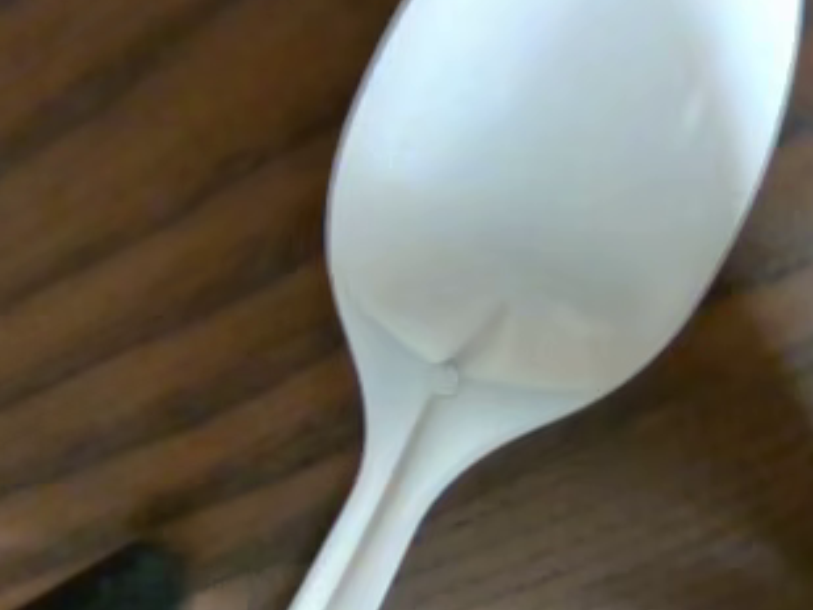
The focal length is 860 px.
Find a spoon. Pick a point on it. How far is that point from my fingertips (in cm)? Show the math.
Where the fingertips would meet: at (498, 587), depth: about 9.5 cm
Spoon: at (561, 130), depth: about 7.9 cm
Forward = object depth - fingertip depth = 7.9 - 9.5 = -1.6 cm
Right of the fingertips: about 0.6 cm
Down from the fingertips: about -4.8 cm
Distance = sqrt(forward^2 + right^2 + down^2) = sqrt((-1.6)^2 + 0.6^2 + (-4.8)^2) = 5.1 cm
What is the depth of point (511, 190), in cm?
8.1
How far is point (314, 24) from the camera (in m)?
0.079
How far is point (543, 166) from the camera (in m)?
0.080
